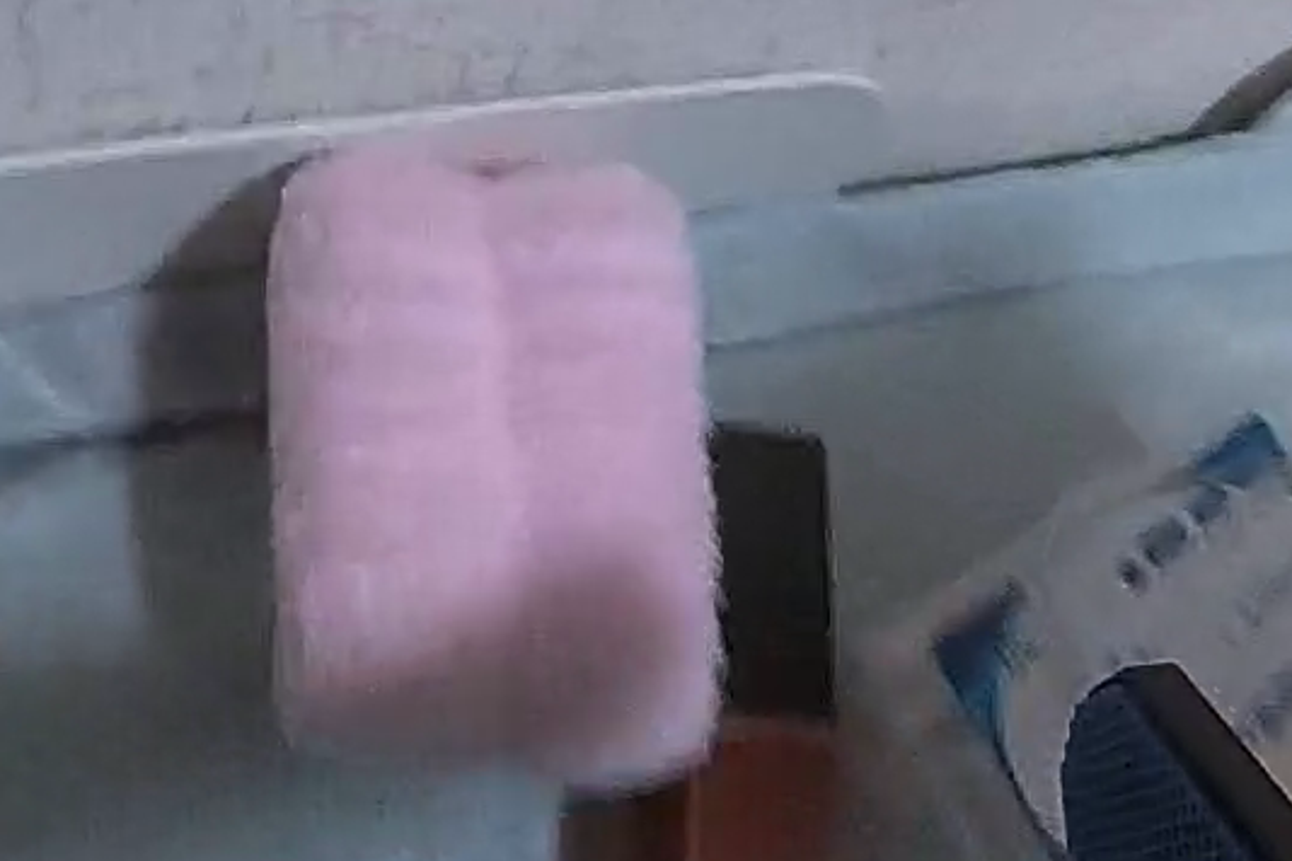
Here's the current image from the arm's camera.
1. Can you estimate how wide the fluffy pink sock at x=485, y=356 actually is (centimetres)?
I'd put it at 5.3 cm.
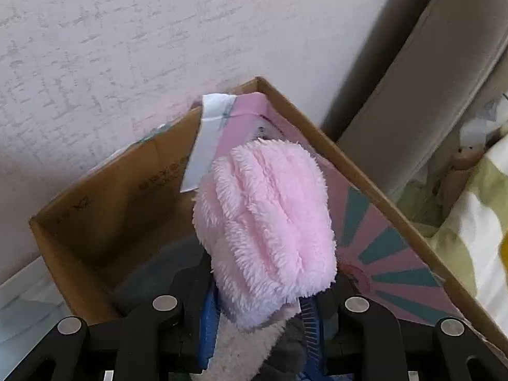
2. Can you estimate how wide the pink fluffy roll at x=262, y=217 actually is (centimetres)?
I'd put it at 4.0 cm.
